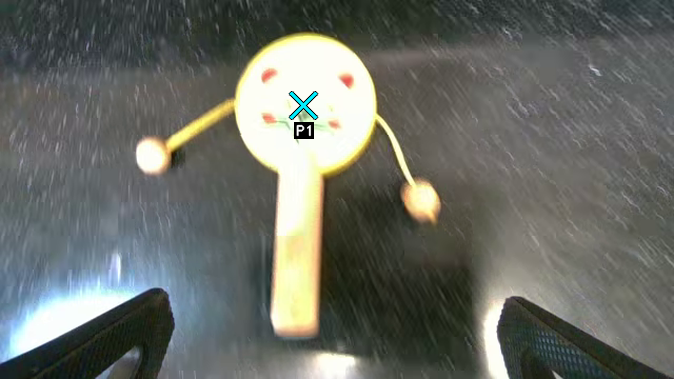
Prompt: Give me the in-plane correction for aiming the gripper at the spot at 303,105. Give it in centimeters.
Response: Move the gripper 1.1 cm to the left and 4.5 cm up.

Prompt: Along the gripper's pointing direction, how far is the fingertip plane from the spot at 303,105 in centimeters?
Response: The spot at 303,105: 4.0 cm.

